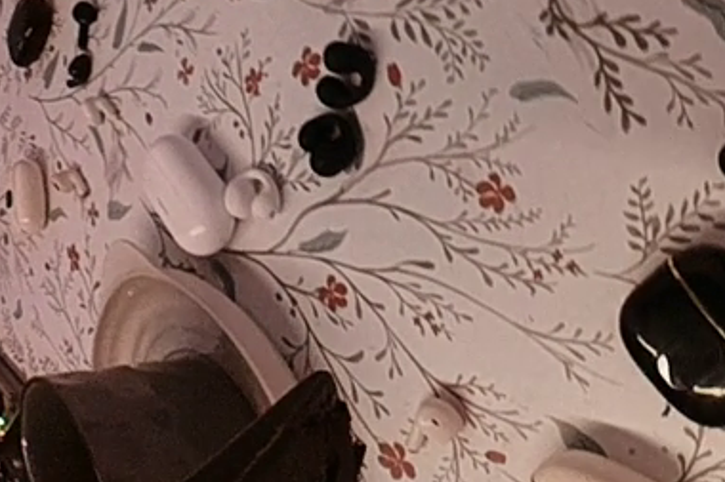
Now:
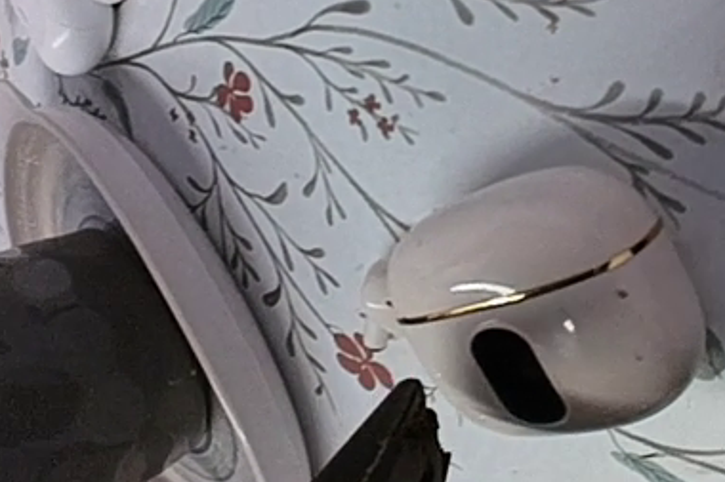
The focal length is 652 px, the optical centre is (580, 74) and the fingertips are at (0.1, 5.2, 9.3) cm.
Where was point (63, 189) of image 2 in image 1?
[156, 325]
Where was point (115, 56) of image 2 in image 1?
[231, 248]
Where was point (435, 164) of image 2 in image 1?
[463, 352]
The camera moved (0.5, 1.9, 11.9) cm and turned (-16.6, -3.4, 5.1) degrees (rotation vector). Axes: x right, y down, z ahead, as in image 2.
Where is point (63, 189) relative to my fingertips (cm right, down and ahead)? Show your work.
Same point in image 1: (156, 325)
Lens distortion: too large to triangulate
Estimated depth ~ 19.1 cm
Right of the camera ~ -19.7 cm
Down from the camera ~ 4.4 cm
From the fingertips = (right, down, depth) - fingertips = (-19.7, 4.4, 19.1) - (0.1, 5.2, 9.3) = (-19.8, -0.8, 9.8) cm
Between the fingers? no
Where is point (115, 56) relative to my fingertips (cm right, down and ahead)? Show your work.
Same point in image 1: (231, 248)
Lens distortion: too large to triangulate
Estimated depth ~ 17.2 cm
Right of the camera ~ -14.9 cm
Down from the camera ~ -0.6 cm
From the fingertips = (right, down, depth) - fingertips = (-14.9, -0.6, 17.2) - (0.1, 5.2, 9.3) = (-15.0, -5.8, 7.9) cm
Between the fingers? no
